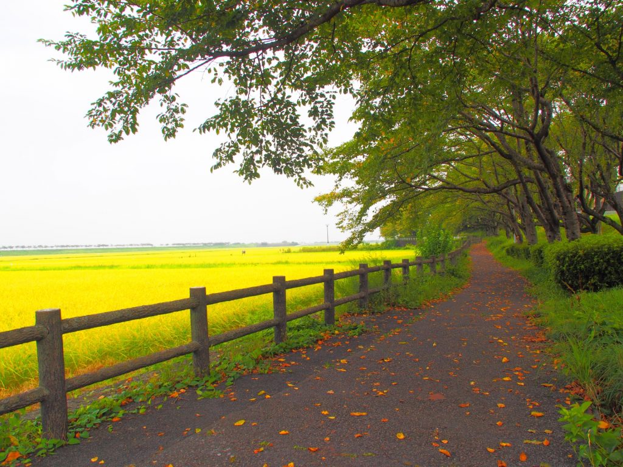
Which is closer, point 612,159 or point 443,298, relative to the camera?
point 443,298

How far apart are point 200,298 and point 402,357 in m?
3.22

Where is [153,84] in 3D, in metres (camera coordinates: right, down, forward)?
(-2.49, -2.35, 6.46)

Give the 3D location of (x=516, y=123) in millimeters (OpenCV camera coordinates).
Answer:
(7253, -3900, 14516)

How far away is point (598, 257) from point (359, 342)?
6.28 meters

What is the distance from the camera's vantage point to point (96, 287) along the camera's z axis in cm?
1847

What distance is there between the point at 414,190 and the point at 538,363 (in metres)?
11.8

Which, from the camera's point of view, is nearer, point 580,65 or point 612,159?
point 580,65

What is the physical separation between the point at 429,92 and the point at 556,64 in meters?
4.39

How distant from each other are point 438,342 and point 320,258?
121 ft

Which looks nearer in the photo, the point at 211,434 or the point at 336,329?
the point at 211,434

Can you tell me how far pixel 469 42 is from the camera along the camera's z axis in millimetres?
7715

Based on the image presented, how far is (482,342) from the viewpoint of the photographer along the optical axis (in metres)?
7.22

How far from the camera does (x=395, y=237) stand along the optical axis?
62.0 meters

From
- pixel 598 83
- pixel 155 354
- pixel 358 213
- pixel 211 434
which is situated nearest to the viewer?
pixel 211 434

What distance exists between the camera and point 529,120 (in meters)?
15.9

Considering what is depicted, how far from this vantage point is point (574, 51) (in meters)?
8.73

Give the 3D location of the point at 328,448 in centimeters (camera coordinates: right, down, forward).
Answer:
(15, 186, 356)

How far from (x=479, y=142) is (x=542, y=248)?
21.1 ft

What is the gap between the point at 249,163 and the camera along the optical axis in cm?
970

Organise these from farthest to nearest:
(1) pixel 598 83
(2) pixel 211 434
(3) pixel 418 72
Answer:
(1) pixel 598 83
(3) pixel 418 72
(2) pixel 211 434

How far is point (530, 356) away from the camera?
6207 millimetres

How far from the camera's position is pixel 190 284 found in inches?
760
